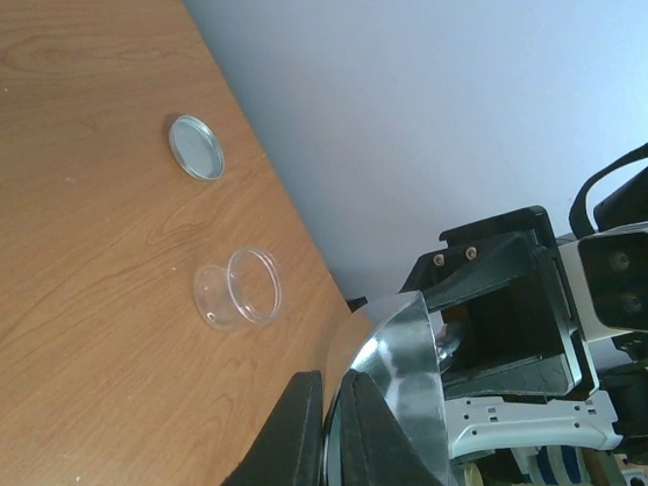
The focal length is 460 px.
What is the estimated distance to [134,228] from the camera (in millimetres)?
442

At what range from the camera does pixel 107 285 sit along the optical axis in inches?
15.52

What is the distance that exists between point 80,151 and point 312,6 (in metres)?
0.429

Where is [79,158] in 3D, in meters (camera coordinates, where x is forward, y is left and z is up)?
(0.413, 0.223, 0.077)

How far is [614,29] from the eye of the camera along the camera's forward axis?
0.581 meters

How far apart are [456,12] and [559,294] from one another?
1.792 feet

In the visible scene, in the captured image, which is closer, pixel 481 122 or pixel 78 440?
pixel 78 440

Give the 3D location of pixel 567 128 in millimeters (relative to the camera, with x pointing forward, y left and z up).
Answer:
(648, -352, 166)

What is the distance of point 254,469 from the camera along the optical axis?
2.25 inches

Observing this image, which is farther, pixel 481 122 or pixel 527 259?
pixel 481 122

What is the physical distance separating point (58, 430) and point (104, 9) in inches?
17.50

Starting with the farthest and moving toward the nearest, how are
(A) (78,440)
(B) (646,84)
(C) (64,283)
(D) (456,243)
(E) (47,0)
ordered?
(B) (646,84), (E) (47,0), (C) (64,283), (A) (78,440), (D) (456,243)

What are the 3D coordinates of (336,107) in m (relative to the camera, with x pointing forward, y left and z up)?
(0.729, -0.021, 0.218)

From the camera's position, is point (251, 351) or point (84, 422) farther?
point (251, 351)

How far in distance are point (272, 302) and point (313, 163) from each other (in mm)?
280

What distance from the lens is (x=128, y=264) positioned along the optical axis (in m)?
0.422

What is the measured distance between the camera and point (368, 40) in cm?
67.6

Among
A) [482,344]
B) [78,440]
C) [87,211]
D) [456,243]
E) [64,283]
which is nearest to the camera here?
[482,344]

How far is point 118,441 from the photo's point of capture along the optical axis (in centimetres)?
35.4

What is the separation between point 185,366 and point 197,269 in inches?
4.30

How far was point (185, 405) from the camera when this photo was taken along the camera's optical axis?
0.423 metres

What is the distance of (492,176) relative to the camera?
707mm

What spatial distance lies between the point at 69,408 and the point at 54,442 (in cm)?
2.4
